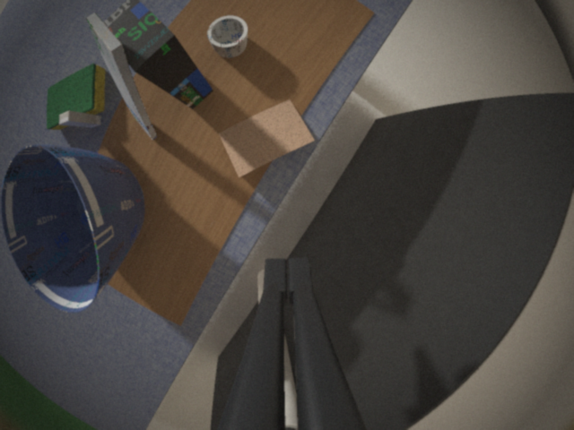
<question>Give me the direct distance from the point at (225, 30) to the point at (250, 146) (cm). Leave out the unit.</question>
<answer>14.4</answer>
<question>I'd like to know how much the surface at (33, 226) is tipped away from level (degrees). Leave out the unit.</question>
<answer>83</answer>
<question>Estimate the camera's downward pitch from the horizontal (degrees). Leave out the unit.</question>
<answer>73</answer>
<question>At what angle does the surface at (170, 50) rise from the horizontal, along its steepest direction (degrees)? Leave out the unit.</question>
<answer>90</answer>
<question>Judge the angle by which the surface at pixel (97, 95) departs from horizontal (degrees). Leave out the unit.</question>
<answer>89</answer>
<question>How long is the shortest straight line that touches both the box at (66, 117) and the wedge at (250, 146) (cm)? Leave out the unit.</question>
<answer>16.3</answer>
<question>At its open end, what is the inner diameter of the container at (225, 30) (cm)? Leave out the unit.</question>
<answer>3.4</answer>
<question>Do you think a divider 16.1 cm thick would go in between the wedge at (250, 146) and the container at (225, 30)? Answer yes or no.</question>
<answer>no</answer>
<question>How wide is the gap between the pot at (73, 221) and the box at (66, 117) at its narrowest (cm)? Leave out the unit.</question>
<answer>3.1</answer>
